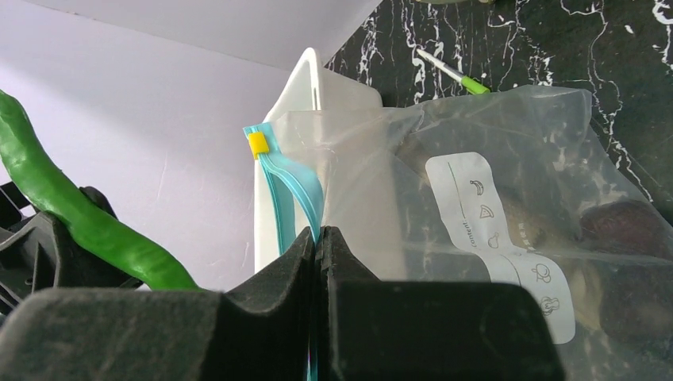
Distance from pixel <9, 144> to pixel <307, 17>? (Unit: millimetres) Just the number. 636
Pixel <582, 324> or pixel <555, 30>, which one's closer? pixel <582, 324>
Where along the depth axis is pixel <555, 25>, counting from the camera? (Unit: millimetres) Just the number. 335
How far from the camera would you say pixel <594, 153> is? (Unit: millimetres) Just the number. 293
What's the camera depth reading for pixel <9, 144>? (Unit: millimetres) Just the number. 174
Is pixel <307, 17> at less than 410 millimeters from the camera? no
